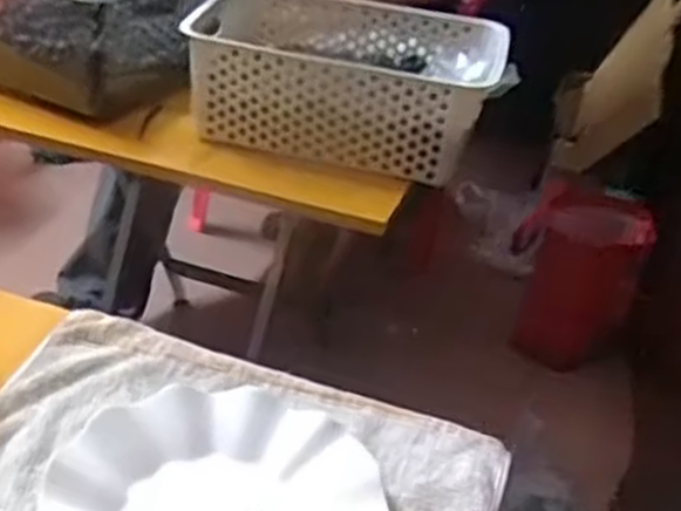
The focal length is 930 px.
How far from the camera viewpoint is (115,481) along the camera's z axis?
0.51 metres

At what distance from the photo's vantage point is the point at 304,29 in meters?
1.06

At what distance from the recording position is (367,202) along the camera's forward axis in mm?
867

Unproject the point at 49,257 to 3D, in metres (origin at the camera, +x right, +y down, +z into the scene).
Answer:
(-0.602, 0.005, 1.865)

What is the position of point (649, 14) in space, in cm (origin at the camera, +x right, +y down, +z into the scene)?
(57.8, -45.3, 185.3)

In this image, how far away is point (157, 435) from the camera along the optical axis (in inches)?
21.48

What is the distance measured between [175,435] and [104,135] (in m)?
0.49

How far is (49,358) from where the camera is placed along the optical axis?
608mm

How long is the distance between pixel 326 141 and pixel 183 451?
1.485 ft

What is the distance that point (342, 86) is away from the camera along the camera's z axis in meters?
0.88

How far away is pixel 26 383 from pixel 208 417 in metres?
0.12

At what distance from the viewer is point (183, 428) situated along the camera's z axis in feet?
1.82

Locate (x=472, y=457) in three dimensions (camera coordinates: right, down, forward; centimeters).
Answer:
(8.0, 12.6, 58.1)

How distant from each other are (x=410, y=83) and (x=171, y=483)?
0.48 m

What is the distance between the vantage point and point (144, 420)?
1.817ft

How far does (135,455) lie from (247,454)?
67 millimetres

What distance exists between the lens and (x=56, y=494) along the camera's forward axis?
18.72 inches
